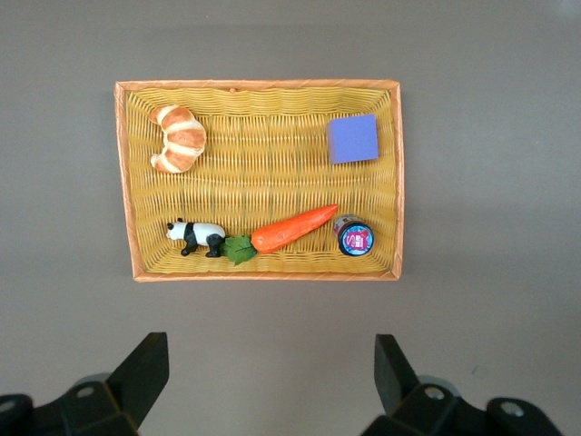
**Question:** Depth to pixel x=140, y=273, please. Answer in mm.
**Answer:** 513 millimeters

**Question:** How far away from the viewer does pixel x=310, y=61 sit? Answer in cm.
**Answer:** 53.5 centimeters

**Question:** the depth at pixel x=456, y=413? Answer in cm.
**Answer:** 9.8 centimeters

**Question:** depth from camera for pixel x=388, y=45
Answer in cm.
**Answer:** 53.3 centimeters

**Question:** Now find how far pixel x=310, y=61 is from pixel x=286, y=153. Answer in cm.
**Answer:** 14.3 centimeters

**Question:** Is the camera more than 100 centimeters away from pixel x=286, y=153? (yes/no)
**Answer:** No

